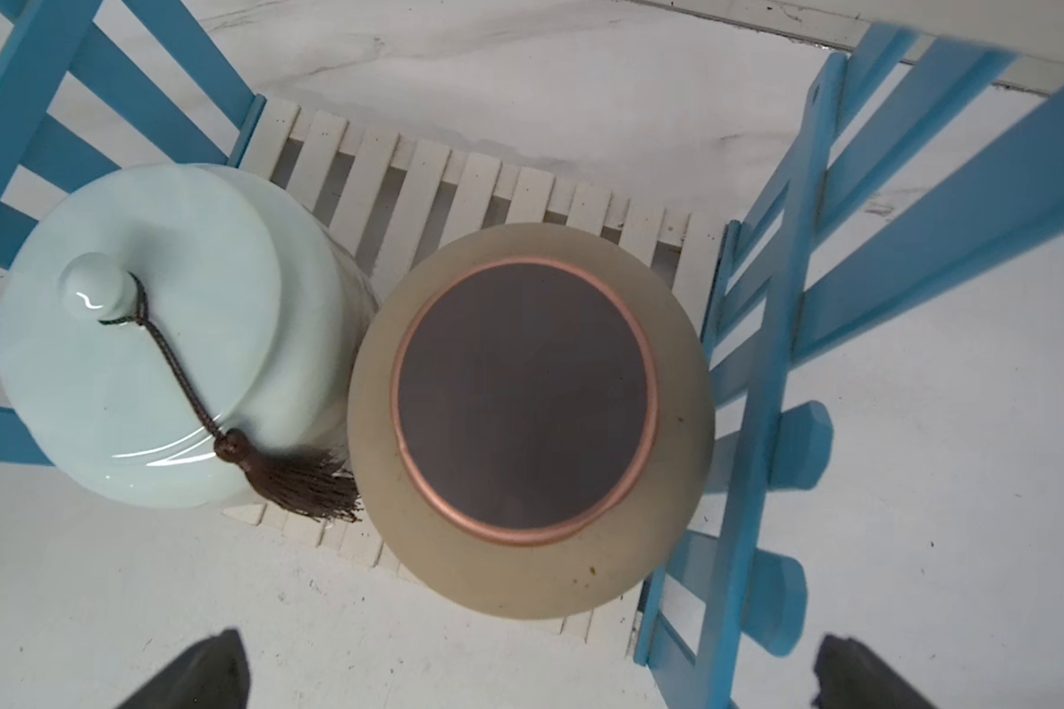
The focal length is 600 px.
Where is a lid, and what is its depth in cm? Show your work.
Position in the image: (161, 224)
Edge pixels: (1, 300), (268, 355)
Size in the image = √((268 − 1)² + (355 − 300)²) = 273 px
Physical size ≈ 9.4 cm
Depth = focal length × physical size / size in the image = 600 × 9.4 / 273 = 20.7 cm
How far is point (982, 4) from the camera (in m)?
0.06
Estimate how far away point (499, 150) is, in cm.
35.4
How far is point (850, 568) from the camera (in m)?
0.29
